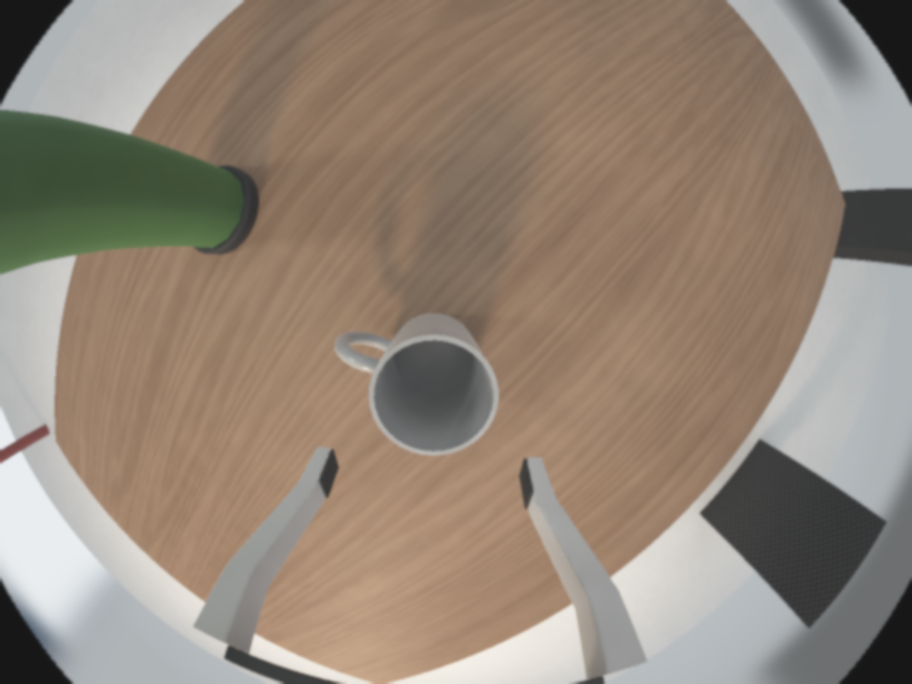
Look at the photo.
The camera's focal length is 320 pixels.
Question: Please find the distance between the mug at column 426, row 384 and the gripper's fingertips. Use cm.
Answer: 14.5 centimetres.

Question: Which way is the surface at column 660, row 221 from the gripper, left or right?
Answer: Right.

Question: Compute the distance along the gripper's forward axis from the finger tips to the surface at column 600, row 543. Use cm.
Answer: 8.9 centimetres.

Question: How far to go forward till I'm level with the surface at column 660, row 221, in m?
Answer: 0.202 metres.

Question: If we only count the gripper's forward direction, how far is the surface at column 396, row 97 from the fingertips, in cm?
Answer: 21.1 centimetres.

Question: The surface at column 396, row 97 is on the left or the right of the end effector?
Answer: Left.

